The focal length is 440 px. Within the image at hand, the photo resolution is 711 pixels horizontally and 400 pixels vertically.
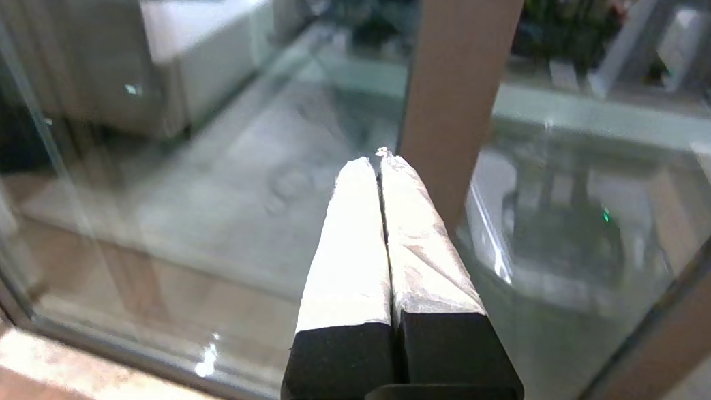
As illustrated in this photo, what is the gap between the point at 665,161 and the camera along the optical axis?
18.56 inches

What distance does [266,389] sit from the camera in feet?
3.537

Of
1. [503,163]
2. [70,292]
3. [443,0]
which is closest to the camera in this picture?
[443,0]

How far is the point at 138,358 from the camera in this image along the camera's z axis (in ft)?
3.671

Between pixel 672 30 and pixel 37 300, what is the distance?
137.6 cm

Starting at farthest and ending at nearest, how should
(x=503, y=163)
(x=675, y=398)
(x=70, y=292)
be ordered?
(x=70, y=292), (x=675, y=398), (x=503, y=163)

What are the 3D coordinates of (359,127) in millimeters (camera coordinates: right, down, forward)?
(4, -85, 514)

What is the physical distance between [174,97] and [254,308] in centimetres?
46.6

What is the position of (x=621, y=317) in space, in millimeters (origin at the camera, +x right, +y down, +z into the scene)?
(378, 168, 642)

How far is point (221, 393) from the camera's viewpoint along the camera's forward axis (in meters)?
1.107

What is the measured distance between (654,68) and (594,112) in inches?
2.39

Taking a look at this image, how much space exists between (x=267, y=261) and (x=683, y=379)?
66.3cm

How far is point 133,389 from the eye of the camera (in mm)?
1089

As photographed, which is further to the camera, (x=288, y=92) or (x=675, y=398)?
(x=675, y=398)

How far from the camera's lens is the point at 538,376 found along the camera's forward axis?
80.1cm

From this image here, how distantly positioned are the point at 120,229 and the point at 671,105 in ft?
2.786

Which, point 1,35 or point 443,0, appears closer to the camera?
point 443,0

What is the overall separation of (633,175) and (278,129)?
1.345 feet

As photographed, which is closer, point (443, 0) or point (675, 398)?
point (443, 0)

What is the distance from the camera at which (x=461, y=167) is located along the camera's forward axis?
0.472 m

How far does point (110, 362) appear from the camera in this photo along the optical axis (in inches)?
44.34

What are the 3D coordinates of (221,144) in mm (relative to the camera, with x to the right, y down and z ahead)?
(-184, -76, 598)

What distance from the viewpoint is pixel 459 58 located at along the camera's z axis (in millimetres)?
395
